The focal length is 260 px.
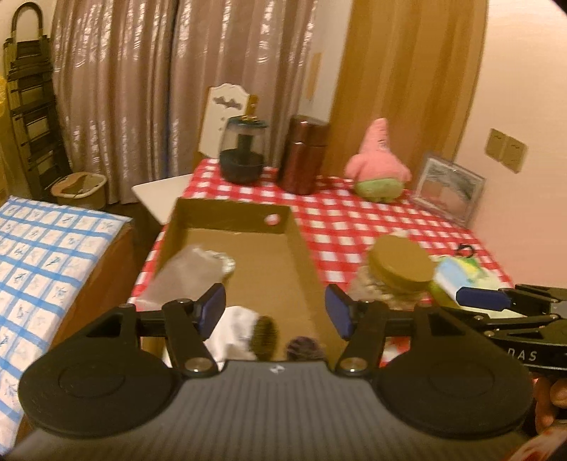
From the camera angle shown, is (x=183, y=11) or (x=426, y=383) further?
(x=183, y=11)

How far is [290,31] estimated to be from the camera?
4.111 ft

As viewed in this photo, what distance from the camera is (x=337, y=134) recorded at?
0.763 metres

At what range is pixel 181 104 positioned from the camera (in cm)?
145.2

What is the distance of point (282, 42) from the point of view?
1.273 meters

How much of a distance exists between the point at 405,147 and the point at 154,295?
2.750 ft

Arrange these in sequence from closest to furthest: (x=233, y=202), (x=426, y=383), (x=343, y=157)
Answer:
1. (x=426, y=383)
2. (x=233, y=202)
3. (x=343, y=157)

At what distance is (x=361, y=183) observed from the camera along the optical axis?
2.307 feet

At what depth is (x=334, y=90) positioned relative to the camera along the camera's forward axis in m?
0.701

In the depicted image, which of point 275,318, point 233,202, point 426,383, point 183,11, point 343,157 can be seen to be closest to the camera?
point 426,383

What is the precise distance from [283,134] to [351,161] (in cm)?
99.4

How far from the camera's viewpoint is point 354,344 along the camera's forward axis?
0.069 meters

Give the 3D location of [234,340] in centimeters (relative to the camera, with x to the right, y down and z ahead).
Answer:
(-4.6, 12.7, 26.9)

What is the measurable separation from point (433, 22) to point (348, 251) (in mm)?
773

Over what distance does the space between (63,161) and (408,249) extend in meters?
2.341

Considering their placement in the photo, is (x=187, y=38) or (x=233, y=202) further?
(x=187, y=38)

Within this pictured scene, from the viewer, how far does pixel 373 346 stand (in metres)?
0.067

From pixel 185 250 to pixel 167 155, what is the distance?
1.513m

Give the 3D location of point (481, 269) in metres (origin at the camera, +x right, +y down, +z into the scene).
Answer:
(0.385, 0.084, 0.380)

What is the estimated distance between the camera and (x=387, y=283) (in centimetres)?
27.7

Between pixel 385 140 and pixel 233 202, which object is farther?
pixel 385 140

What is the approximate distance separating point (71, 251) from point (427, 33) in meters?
1.369

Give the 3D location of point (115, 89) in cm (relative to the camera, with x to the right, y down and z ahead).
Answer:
(-107.8, -90.3, 136.3)
